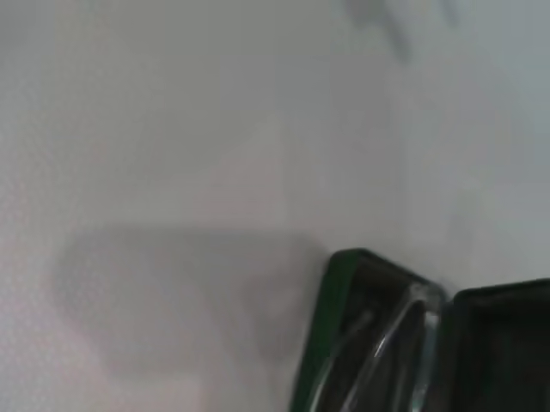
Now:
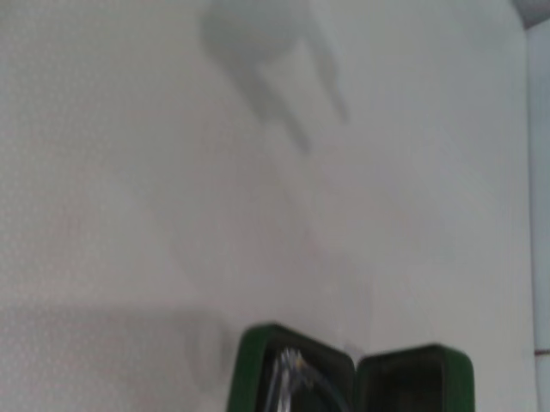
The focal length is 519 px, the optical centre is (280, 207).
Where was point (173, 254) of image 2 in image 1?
[257, 174]
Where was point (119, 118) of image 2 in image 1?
[202, 22]
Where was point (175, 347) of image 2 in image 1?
[258, 269]
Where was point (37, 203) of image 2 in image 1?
[119, 112]
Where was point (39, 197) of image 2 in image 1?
[121, 106]
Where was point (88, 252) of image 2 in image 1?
[170, 166]
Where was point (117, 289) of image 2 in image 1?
[199, 206]
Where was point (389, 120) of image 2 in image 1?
[505, 35]
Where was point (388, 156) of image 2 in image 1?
[500, 77]
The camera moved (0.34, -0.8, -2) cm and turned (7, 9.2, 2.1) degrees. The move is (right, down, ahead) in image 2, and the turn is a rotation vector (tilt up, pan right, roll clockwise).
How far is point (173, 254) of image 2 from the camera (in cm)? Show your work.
Same point in image 1: (257, 174)
Lens distortion: small
Corrected for the turn = (257, 174) rotated by (-7, -9.2, -2.1) degrees = (172, 240)
Shift in y = 240 − 254 = -14 px
Pixels from centre = 240 − 207 = 33 px
Depth = (focal length × move down − pixels from centre × move ahead) / shift = (519 × (-0.8) − 33 × (-2)) / (-14) = (-415.2 − (-66)) / (-14) = -349.2 / (-14) = 24.9 cm
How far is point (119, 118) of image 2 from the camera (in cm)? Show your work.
Same point in image 1: (202, 22)
Lens distortion: small
Corrected for the turn = (202, 22) rotated by (-7, -9.2, -2.1) degrees = (113, 90)
Shift in y = 90 − 118 = -28 px
Pixels from centre = 90 − 207 = -117 px
Depth = (focal length × move down − pixels from centre × move ahead) / shift = (519 × (-0.8) − (-117) × (-2)) / (-28) = (-415.2 − 234) / (-28) = -649.2 / (-28) = 23.2 cm
